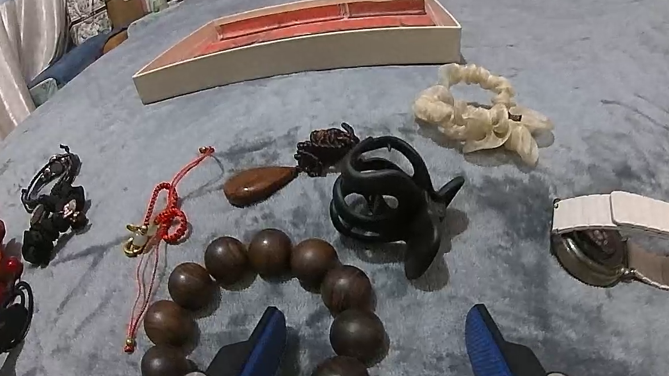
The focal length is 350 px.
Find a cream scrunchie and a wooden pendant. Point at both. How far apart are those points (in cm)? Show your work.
Cream scrunchie: pixel (506, 123), depth ≈ 17.5 cm
Wooden pendant: pixel (247, 188), depth ≈ 17.2 cm
Difference across the image ≈ 14.1 cm
Depth difference = 17.5 − 17.2 = 0.3 cm
Straight-line distance = √(difference across the image² + depth difference²) = √(14.1² + 0.3²) = 14.1 cm
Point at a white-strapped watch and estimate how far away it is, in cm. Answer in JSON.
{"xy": [591, 228], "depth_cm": 13.9}
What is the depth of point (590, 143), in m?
0.191
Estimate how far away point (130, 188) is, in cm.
19.4
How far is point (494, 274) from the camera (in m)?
0.138
